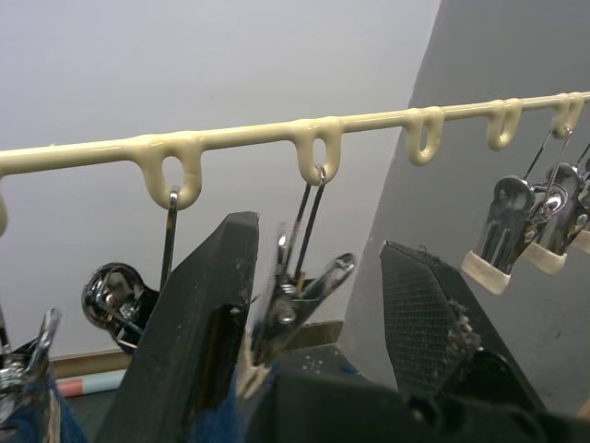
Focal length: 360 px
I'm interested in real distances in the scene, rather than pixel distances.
Please compute the straight-line distance between the spot at (493, 394) and the spot at (471, 322).

~0.013 m

How far is the spot at (522, 232) from where the picture was taken?

~0.174 m

At what distance from the camera does the spot at (493, 394) appear?

~0.062 m

Quick one: depth of the spot at (394, 341)?

~0.087 m

What's the distance to the spot at (441, 317) from the camera position?

~0.072 m

In this photo, does the spot at (471, 322) lie less than 0.05 m from the point the shot was taken from?

Nope

How far back from the lens is the spot at (210, 279)?

~0.069 m

I'd like the distance from the camera to the spot at (240, 217).

~0.097 m

